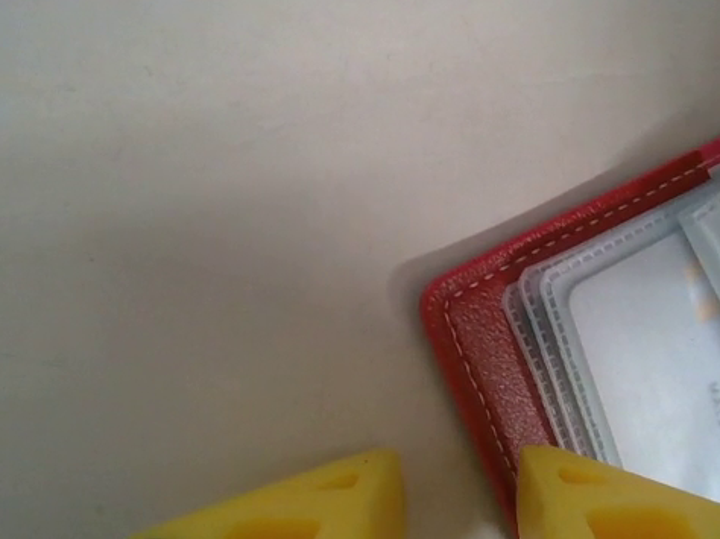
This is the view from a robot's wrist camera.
Q1. Where does the red card holder at (488, 375) sit laterally compared with the fingertips, in metres? Count left as positive.
A1. -0.005

Q2. Forward gap along the approach axis between gripper tips and the red card holder at (488, 375), in metres?
A2. 0.009

